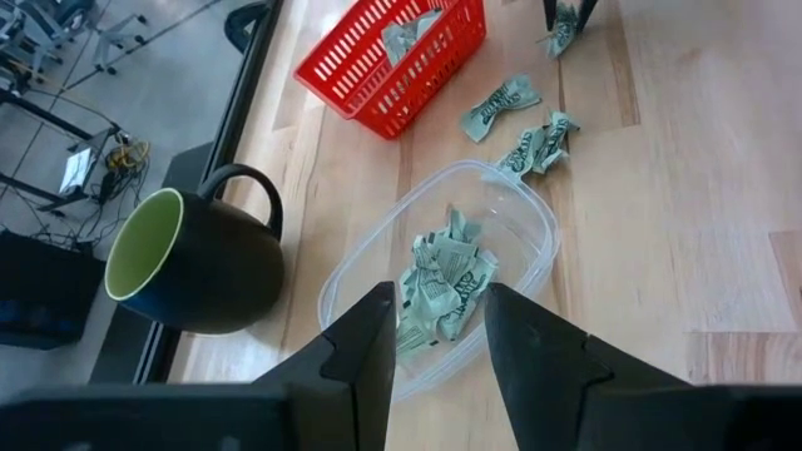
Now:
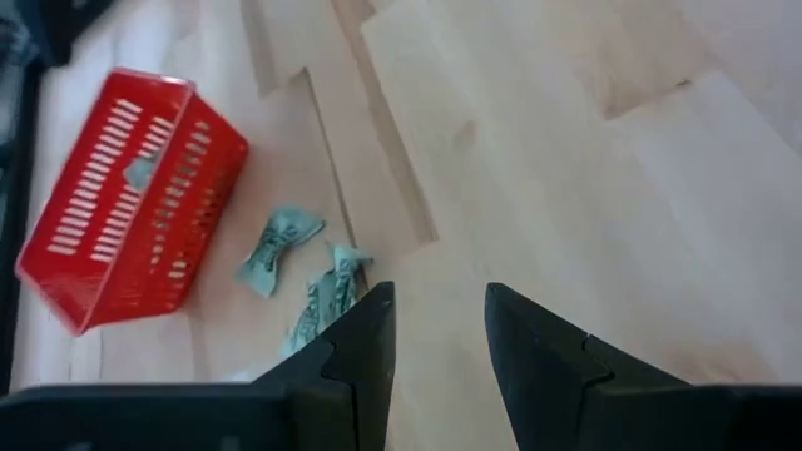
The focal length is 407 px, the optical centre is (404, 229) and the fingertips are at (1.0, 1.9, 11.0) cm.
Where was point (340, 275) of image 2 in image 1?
[558, 127]
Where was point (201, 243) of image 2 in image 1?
[422, 100]
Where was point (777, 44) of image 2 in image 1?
out of view
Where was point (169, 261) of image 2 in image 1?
[403, 104]
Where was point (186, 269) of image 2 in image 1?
[407, 115]
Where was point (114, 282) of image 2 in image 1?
[378, 96]
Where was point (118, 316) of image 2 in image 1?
[367, 121]
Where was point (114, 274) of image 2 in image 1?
[383, 88]
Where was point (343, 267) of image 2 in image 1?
[562, 123]
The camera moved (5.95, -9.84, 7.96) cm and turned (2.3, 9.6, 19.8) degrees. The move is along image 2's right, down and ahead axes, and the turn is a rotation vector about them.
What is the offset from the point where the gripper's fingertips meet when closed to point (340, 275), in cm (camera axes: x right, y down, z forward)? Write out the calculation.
Match in image 1: (558, 127)
Lens distortion: small
Without the rotation = (558, 127) rotated by (-2.3, -9.6, -19.8) degrees = (446, 115)
Parallax in y = 115 − 275 = -160 px
Pixels from centre = 115 − 229 = -114 px
Depth = (focal length × move down − pixels from centre × move ahead) ÷ parallax = (407 × (-9.84) − (-114) × 7.96) ÷ (-160) = (-4004.88 − (-907.44)) ÷ (-160) = -3097.44 ÷ (-160) = 19.4 cm
Right of the camera = (x − centre x) × depth ÷ focal length = (340 − 404) × 19.4 ÷ 407 = -3.1 cm
Down from the camera = (y − centre y) × depth ÷ focal length = (275 − 229) × 19.4 ÷ 407 = 2.2 cm
Offset = (right, down, depth) − fingertips = (-3.1, 2.2, 19.4) − (1.0, 1.9, 11.0) = (-4.1, 0.3, 8.4) cm
Between the fingers? no
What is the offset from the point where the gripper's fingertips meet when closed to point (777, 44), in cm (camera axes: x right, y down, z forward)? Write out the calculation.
Match in image 1: out of view, so can't triangulate
Estimated depth ≈ 15.0 cm
Right of the camera ≈ 13.9 cm
Down from the camera ≈ -6.9 cm
Offset = (right, down, depth) − fingertips = (13.9, -6.9, 15.0) − (1.0, 1.9, 11.0) = (12.9, -8.8, 4.0) cm
Between the fingers? no
